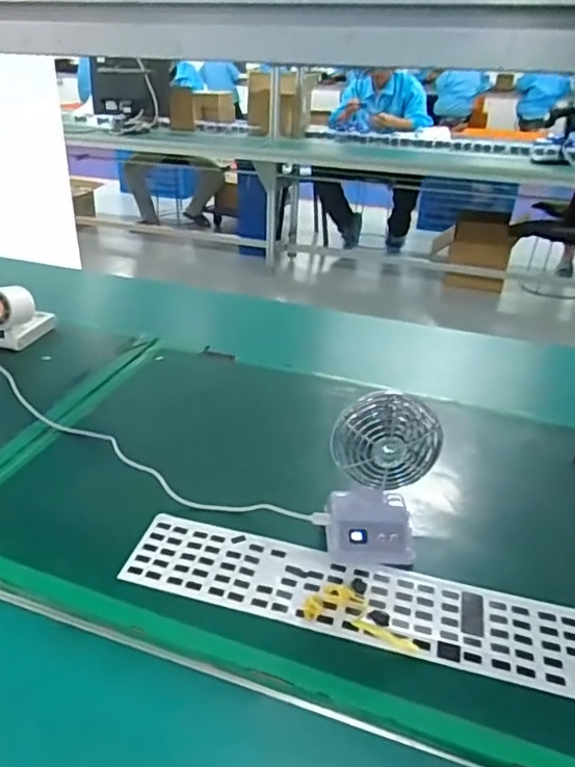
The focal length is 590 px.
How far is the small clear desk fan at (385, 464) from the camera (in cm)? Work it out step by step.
Edges: (390, 390), (378, 565)
Physical size ≈ 16.3 cm
Apparent size = √((390 − 378)² + (565 − 390)²) = 175 px
Distance = focal length × physical size ÷ apparent size = 590 × 16.3 ÷ 175 = 55.0 cm
